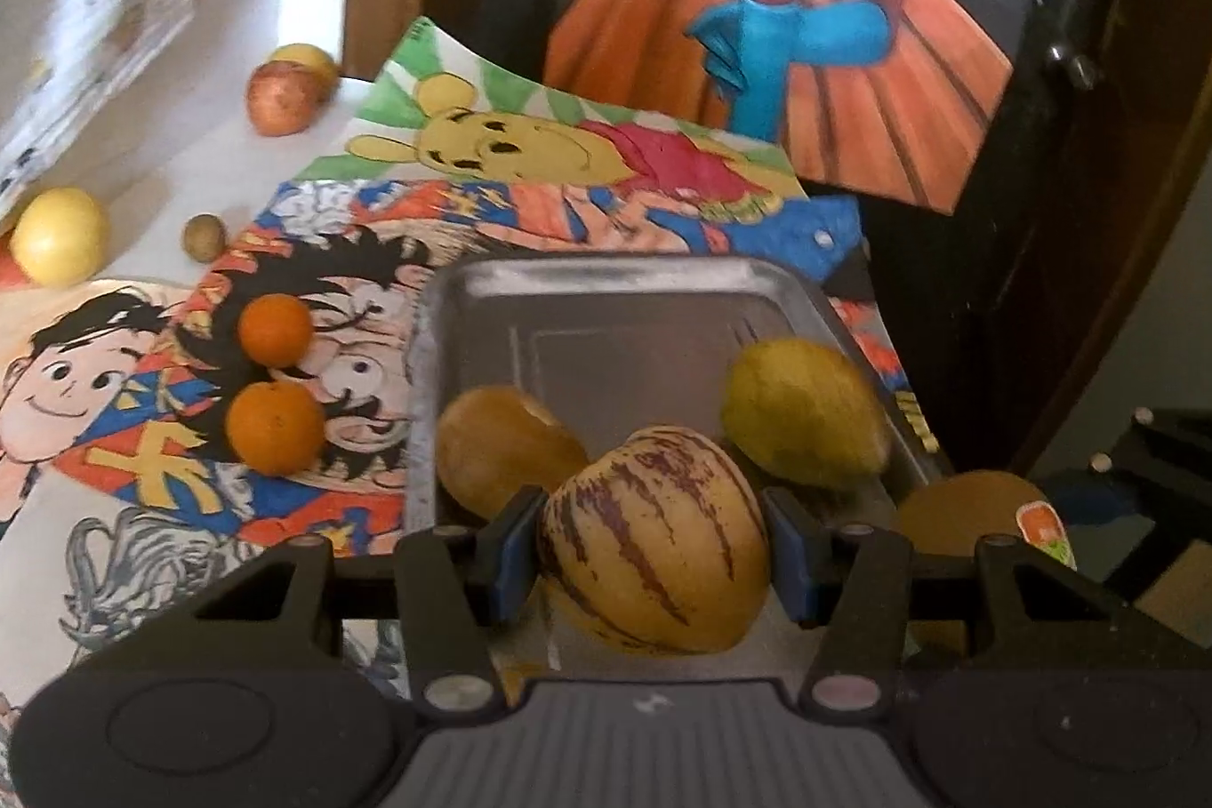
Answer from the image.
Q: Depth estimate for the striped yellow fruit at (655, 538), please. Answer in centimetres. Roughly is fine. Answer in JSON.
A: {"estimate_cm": 12}
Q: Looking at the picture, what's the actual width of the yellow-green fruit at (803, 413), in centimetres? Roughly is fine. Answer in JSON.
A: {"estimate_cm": 6}
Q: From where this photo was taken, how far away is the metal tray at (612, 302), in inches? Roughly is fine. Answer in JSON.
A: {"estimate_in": 13}
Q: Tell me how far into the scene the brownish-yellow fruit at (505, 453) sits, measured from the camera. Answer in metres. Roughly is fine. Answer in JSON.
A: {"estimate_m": 0.20}
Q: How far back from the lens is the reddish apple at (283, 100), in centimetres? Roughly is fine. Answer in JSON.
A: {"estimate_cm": 42}
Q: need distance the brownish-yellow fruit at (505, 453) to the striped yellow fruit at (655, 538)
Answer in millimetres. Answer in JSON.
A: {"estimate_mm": 89}
